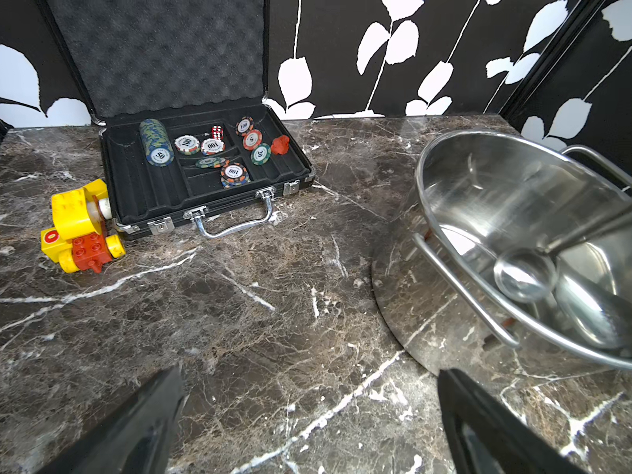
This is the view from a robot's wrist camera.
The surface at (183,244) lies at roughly 363 mm from the camera.
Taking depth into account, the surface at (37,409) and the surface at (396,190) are 542 mm apart.
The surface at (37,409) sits 244 mm from the camera.
